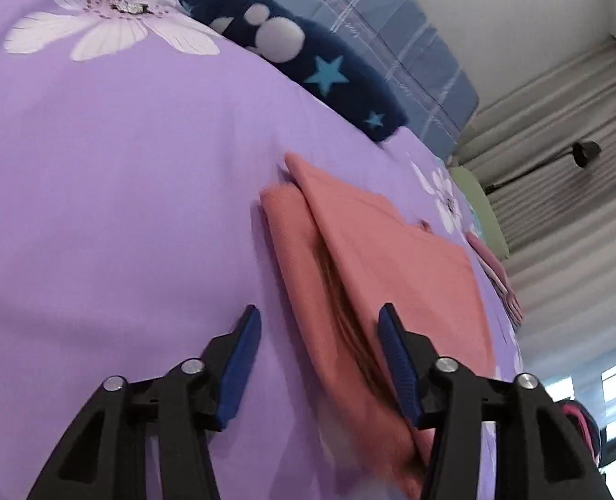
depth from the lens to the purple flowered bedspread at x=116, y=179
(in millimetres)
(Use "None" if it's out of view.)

The depth is 103 mm.

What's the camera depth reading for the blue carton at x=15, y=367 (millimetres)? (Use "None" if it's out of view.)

None

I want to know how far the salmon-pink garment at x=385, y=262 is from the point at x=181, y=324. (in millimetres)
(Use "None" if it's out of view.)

Around 138 mm, point to point.

